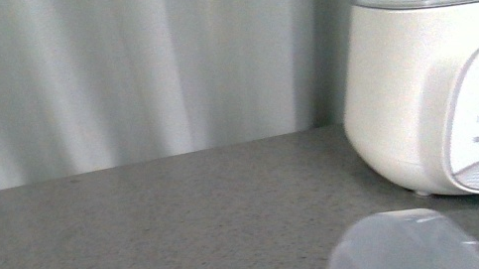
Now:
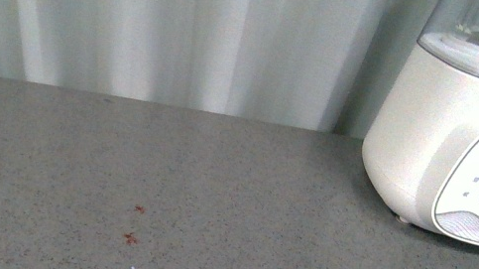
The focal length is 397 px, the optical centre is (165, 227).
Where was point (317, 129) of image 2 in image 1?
[296, 130]
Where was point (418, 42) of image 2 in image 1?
[353, 2]
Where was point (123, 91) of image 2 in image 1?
[87, 166]
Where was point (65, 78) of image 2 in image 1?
[29, 175]
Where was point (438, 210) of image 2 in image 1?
[455, 169]
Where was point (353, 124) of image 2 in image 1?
[331, 110]
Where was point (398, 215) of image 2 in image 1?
[413, 190]
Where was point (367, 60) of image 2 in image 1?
[316, 42]
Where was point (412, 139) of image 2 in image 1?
[388, 102]
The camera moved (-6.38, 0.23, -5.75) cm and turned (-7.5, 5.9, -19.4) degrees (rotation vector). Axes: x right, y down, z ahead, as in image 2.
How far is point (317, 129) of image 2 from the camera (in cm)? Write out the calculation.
Match in image 1: (296, 130)
Lens distortion: small
With the camera's turn undone = (296, 130) rotated by (7.5, -5.9, 19.4) degrees = (289, 121)
Shift in x = 289 - 317 = -28 px
Pixels from centre = 289 - 165 = 124 px
Depth = (focal length × move right - pixels from centre × move ahead) / shift = (397 × (-6.38) - 124 × (-5.75)) / (-28) = (-2532.86 - (-713)) / (-28) = -1819.86 / (-28) = 65.0 cm
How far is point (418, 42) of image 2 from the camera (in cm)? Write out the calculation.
Match in image 1: (353, 2)
Lens distortion: small
With the camera's turn undone = (353, 2) rotated by (7.5, -5.9, 19.4) degrees = (390, 16)
Shift in x = 390 - 418 = -28 px
Pixels from centre = 390 - 165 = 225 px
Depth = (focal length × move right - pixels from centre × move ahead) / shift = (397 × (-6.38) - 225 × (-5.75)) / (-28) = (-2532.86 - (-1293.75)) / (-28) = -1239.11 / (-28) = 44.3 cm
